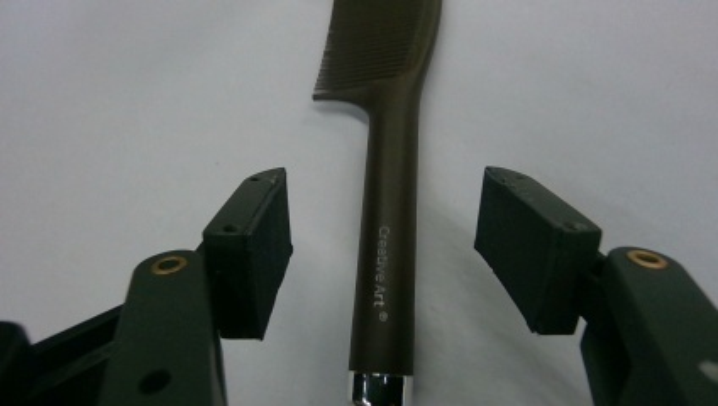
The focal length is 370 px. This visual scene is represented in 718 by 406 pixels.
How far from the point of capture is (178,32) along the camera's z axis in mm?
196

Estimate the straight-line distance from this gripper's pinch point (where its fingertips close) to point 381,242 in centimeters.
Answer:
0.8

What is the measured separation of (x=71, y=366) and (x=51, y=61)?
8.80 inches

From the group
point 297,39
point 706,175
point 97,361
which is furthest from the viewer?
point 297,39

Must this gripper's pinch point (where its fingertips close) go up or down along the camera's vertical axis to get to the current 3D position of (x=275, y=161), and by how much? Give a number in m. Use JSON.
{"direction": "up", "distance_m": 0.024}

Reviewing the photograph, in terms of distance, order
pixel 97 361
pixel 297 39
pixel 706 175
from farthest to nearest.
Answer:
1. pixel 297 39
2. pixel 706 175
3. pixel 97 361

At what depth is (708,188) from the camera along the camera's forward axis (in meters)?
0.115

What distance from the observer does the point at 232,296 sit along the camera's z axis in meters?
0.074

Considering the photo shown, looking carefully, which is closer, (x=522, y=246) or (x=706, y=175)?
(x=522, y=246)

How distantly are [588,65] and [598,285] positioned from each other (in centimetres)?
10.9

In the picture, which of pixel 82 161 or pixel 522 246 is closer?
pixel 522 246

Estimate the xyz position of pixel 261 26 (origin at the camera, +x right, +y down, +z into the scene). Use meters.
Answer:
(-0.049, -0.089, 0.185)

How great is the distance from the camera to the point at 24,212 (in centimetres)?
17.5

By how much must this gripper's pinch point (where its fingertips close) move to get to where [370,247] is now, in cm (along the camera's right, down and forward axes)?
(-0.5, 0.8, 0.6)

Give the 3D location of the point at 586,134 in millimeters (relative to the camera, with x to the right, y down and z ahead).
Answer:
(81, -24, 130)

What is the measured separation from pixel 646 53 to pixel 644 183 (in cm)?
5.4

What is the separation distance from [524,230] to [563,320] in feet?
0.065

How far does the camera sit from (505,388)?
0.108 meters

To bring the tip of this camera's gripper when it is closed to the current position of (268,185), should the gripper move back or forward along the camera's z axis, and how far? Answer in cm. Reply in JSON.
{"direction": "back", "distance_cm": 2.1}

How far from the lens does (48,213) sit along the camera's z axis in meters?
0.171

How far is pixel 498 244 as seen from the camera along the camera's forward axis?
9.2 cm

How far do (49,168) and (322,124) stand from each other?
141mm

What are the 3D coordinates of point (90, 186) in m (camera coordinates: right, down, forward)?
(-0.126, -0.007, 0.172)

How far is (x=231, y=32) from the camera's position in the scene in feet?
0.616

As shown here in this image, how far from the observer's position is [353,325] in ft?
0.369

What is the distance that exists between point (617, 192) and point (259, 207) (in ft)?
0.376

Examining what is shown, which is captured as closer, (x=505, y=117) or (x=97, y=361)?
(x=97, y=361)
